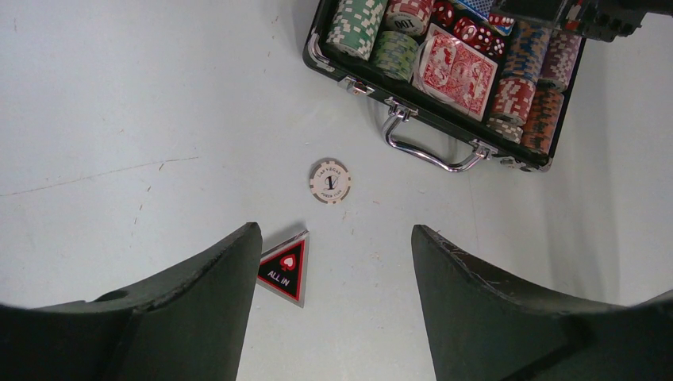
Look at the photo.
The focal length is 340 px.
Is the gripper more to the left than the black triangle located at <284, 271> is? True or false?
false
How far is the white button located at <331, 181> from my fingertips? A rough figure will do.
17cm
What forward distance along the tool axis separates the fingertips from the black triangle located at <284, 271>? A rough figure will do.
6cm
